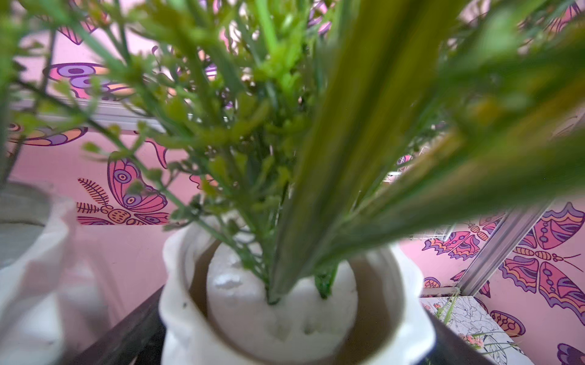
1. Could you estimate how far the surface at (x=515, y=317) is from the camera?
It's 49.1 cm away.
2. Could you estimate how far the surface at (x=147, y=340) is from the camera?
It's 6.9 cm away.
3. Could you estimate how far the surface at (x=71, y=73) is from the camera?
It's 30.0 cm away.
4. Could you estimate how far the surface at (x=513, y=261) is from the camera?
It's 50.0 cm away.
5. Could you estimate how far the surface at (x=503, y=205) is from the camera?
It's 4.4 cm away.
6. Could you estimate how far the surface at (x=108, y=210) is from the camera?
It's 38.4 cm away.
